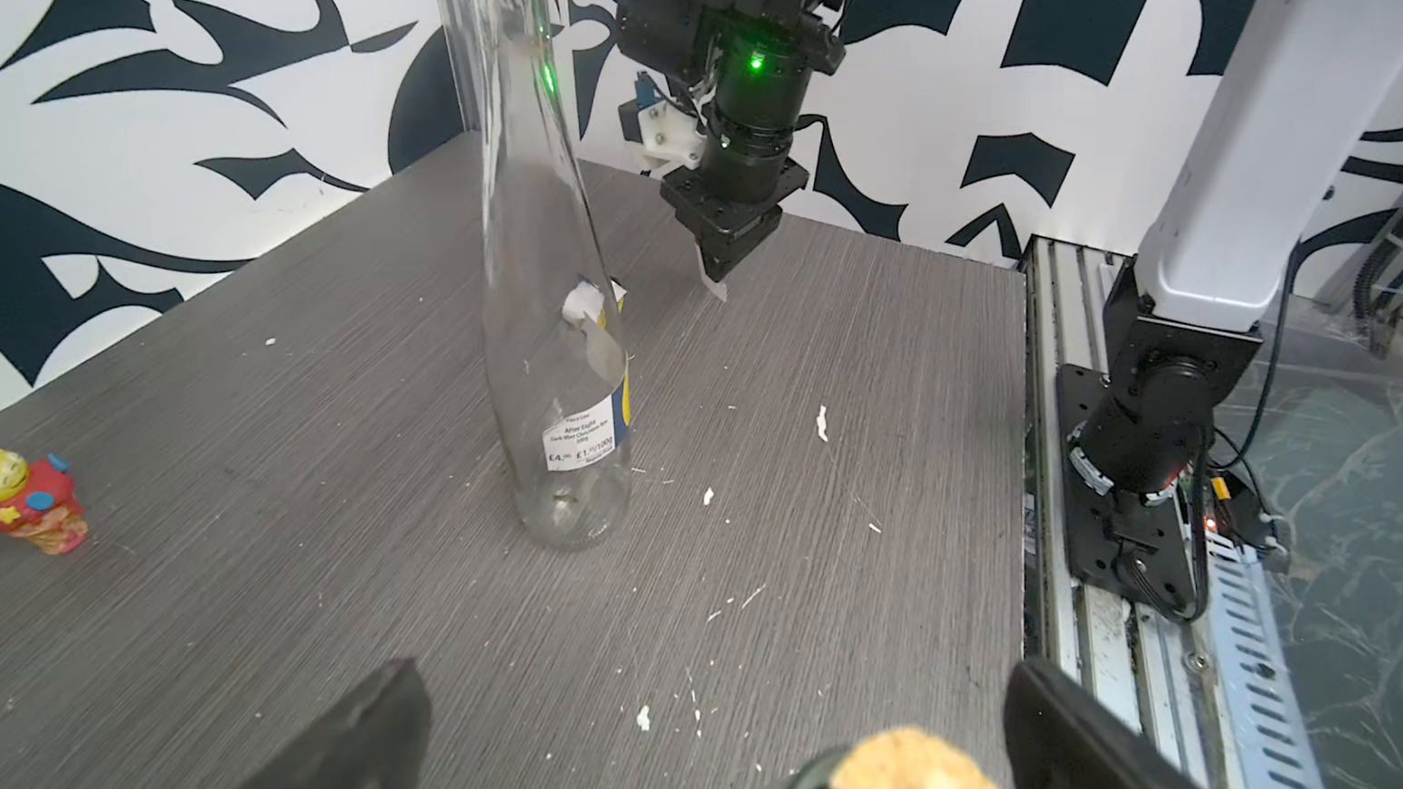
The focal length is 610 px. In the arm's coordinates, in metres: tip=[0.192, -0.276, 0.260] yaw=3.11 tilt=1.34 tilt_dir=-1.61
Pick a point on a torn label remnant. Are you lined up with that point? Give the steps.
Torn label remnant: pixel (586, 439)
Spot straight below the gripper: below the image
Error right in the image ≈ -0.059 m
Error up in the image ≈ 0.179 m
Image right, in the arm's axes = (cos(yaw), sin(yaw)) = (cos(3.11), sin(3.11)) = (-1.000, 0.032)
Image up, in the arm's axes = (-sin(yaw), cos(yaw)) = (-0.032, -1.000)
Move = error right × image right + error up × image up = -0.059 × (-1.000, 0.032) + 0.179 × (-0.032, -1.000) = (0.053, -0.181) m
Goal = tip + move = (0.192, -0.276) + (0.053, -0.181) = (0.245, -0.457) m
Length of the move = √(0.053² + (-0.181)²) = 0.189 m
Lined up (within 0.02 m)? 0.189 ≥ 0.02, so no
